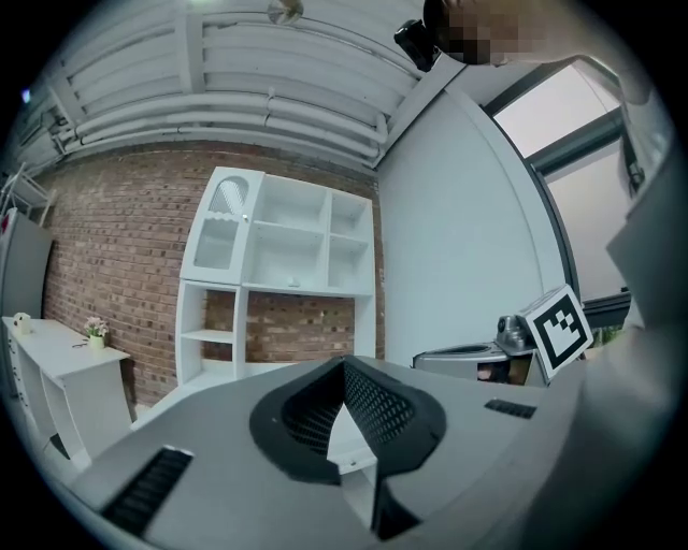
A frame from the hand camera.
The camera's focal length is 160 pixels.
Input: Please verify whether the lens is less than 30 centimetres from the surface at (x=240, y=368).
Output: No.
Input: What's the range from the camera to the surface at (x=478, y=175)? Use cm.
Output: 64.5 centimetres.
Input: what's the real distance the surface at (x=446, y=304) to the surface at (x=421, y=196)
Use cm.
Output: 76.6 centimetres.
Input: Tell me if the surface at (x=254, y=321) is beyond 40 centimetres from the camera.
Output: Yes.
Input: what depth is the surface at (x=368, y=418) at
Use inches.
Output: 2.8 inches.
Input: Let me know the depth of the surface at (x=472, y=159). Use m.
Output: 0.663 metres.
